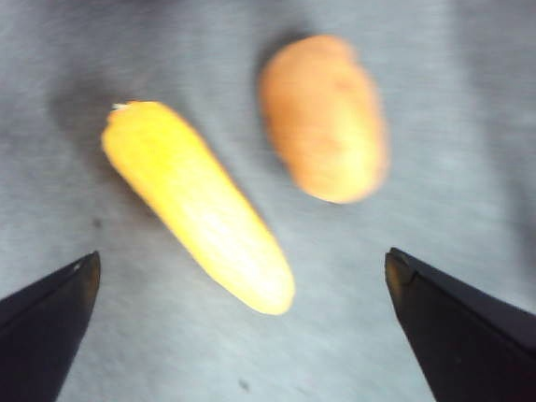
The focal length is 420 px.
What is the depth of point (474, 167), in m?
0.313
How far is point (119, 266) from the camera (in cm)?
23.1
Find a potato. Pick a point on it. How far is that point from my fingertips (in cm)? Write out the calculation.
Where the fingertips would meet: at (244, 264), depth ≈ 13.3 cm
Potato: at (322, 117), depth ≈ 21.8 cm
Ahead = object depth - fingertip depth = 21.8 - 13.3 = 8.5 cm
Right of the fingertips ≈ 4.0 cm
Down from the fingertips ≈ -5.8 cm
Straight-line distance = √(ahead² + right² + down²) = √(8.5² + 4.0² + (-5.8)²) = 11.0 cm
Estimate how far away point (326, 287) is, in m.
0.270
